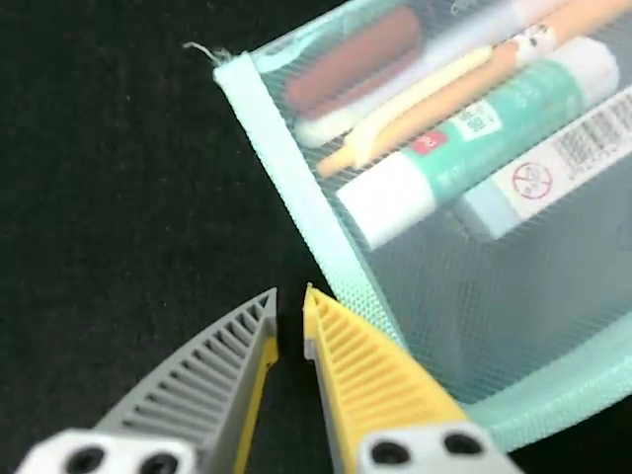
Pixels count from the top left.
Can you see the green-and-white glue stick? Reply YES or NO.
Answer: YES
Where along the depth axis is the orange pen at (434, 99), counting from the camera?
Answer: 133 mm
